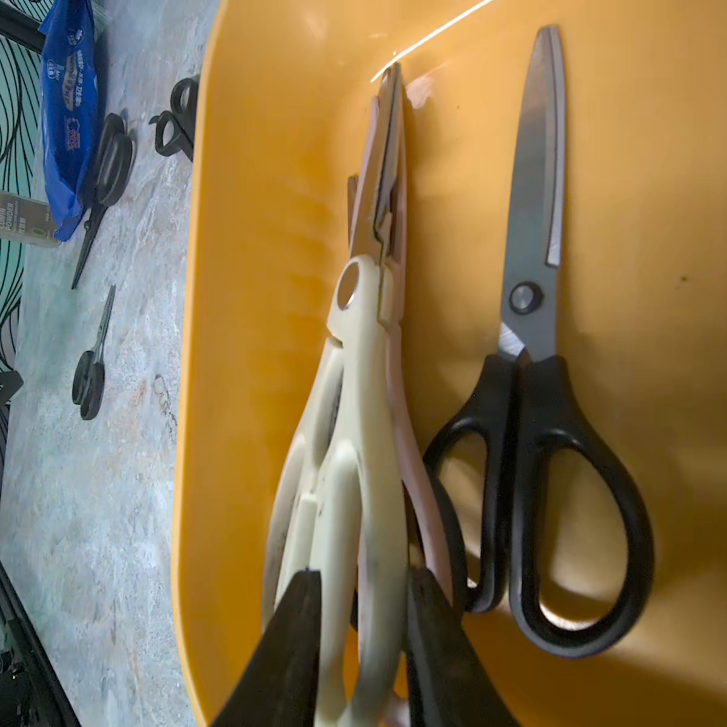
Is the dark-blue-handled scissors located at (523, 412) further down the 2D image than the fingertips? no
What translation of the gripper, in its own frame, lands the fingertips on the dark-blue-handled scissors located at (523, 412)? right 46 mm / up 25 mm / forward 32 mm
